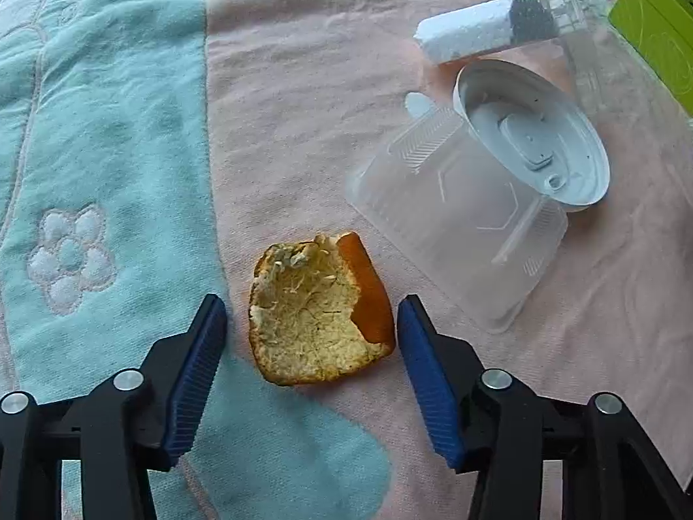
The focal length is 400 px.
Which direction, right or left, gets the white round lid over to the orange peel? left
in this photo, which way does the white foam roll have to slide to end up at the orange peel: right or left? left
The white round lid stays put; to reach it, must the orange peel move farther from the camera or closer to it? farther
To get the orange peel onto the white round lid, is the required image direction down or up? up
